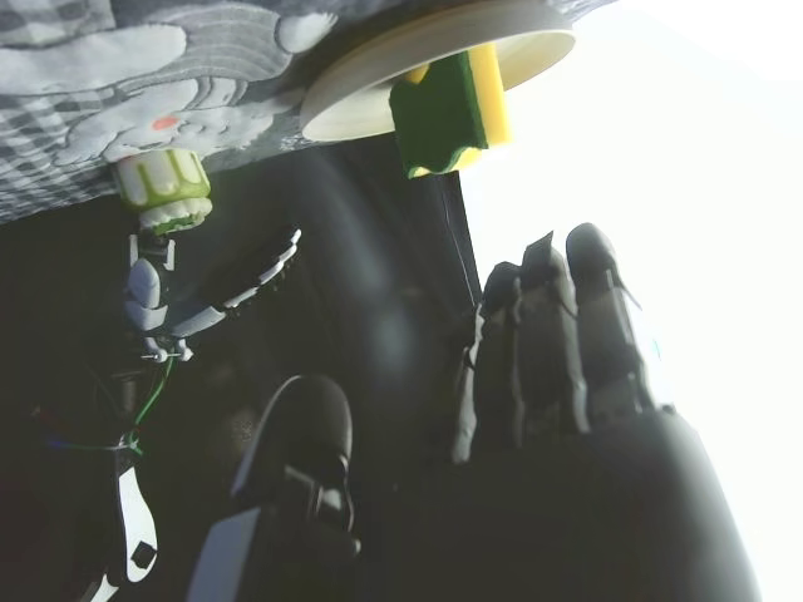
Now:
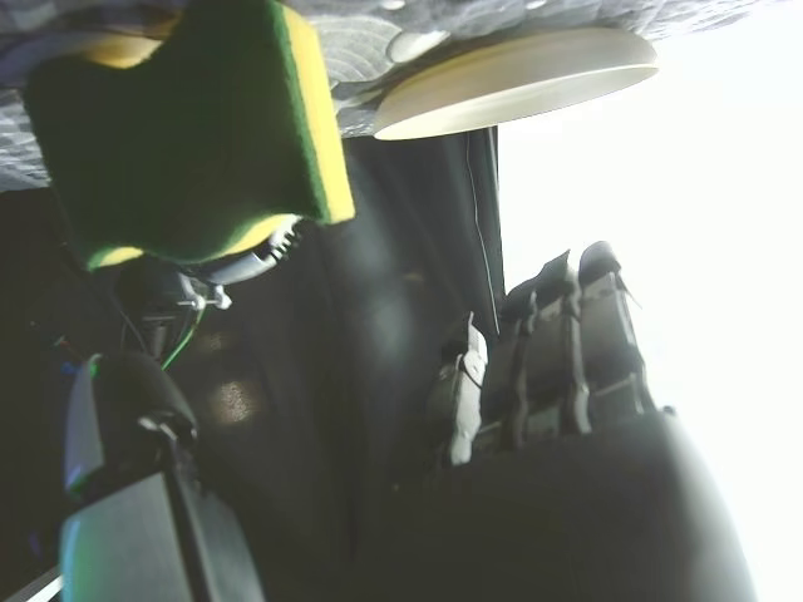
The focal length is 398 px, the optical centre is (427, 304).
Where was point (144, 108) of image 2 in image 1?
moved
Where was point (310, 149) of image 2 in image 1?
moved
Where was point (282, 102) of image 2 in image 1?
moved
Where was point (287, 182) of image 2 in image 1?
moved
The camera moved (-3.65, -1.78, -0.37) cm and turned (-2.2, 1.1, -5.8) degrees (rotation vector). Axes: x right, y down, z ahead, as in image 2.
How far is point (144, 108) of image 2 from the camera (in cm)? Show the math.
In image 1: it moved, so can't triangulate
Depth ≈ 10.6 cm
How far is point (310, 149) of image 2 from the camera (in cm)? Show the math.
In image 1: it moved, so can't triangulate
Depth ≈ 10.7 cm
